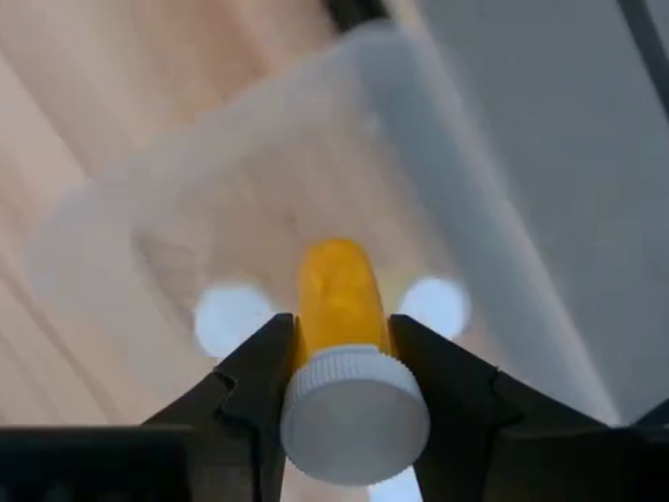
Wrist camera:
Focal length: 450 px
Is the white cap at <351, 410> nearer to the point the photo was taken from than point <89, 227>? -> yes
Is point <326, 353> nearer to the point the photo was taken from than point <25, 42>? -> yes
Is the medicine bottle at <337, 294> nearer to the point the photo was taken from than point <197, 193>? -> yes
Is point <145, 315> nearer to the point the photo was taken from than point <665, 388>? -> yes
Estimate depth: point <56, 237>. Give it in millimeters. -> 195 millimeters
